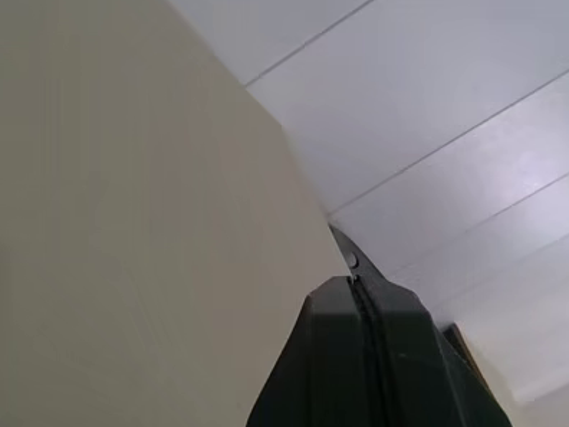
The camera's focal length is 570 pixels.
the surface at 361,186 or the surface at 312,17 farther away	The surface at 361,186
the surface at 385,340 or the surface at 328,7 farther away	The surface at 328,7
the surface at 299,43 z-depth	74.5 cm
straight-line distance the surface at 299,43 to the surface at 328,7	5.8 cm
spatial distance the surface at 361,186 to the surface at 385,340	89.8 cm
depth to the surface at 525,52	84.4 cm
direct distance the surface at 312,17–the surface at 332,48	5.6 cm
